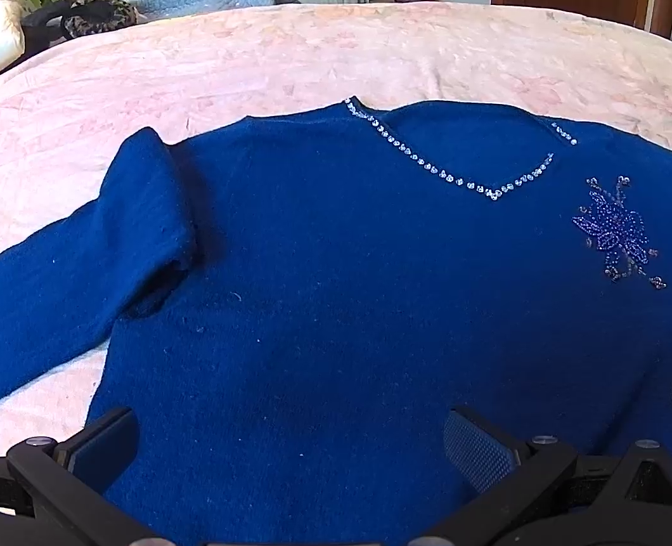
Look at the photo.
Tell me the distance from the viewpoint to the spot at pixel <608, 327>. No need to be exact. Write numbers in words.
Twenty-two centimetres
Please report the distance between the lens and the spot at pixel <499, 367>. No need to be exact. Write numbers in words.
Twenty-one centimetres
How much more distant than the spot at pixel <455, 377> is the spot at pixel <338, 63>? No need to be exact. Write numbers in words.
Twenty-eight centimetres
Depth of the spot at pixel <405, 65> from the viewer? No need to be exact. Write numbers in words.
Forty-eight centimetres
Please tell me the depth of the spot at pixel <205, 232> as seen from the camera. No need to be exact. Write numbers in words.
Twenty-nine centimetres
